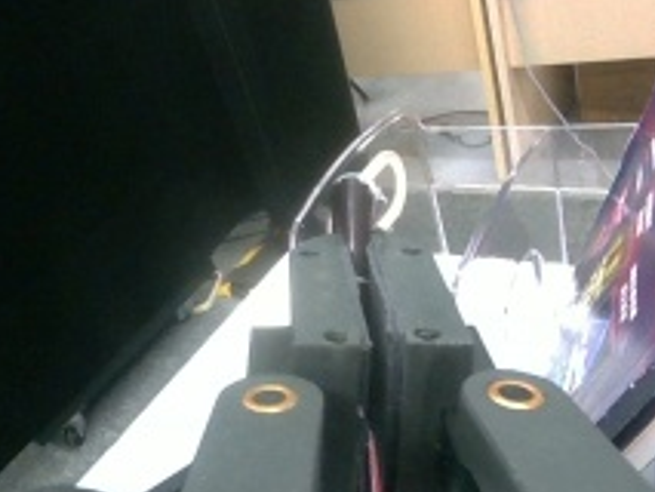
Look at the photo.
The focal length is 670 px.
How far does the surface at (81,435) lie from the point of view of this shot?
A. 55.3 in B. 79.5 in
A. 55.3 in
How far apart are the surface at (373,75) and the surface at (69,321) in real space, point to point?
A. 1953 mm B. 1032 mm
B. 1032 mm
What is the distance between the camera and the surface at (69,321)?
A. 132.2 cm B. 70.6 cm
A. 132.2 cm
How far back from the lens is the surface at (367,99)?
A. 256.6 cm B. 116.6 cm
A. 256.6 cm
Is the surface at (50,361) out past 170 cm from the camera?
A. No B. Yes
A. No
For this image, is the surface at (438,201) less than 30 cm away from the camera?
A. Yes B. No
B. No
